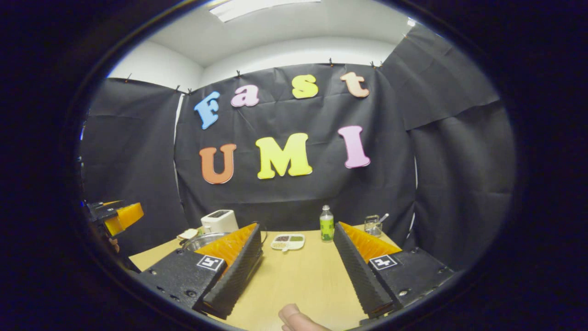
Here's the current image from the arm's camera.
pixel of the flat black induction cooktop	not in the image
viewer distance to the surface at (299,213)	0.911m
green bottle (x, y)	(326,224)
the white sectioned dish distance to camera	0.632m
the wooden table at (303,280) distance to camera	0.339m
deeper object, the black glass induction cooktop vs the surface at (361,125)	can't see any black glass induction cooktop
